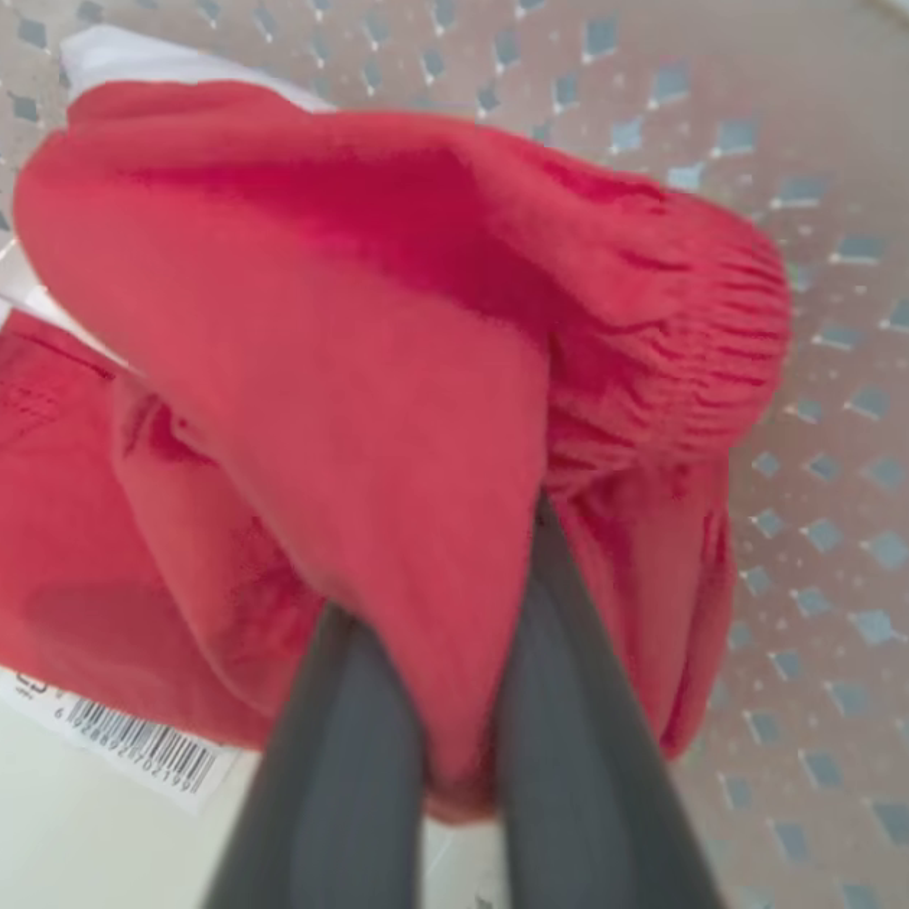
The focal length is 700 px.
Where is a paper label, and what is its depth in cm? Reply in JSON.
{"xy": [176, 762], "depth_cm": 18.3}
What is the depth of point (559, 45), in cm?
10.5
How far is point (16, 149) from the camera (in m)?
0.17
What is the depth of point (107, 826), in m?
0.18
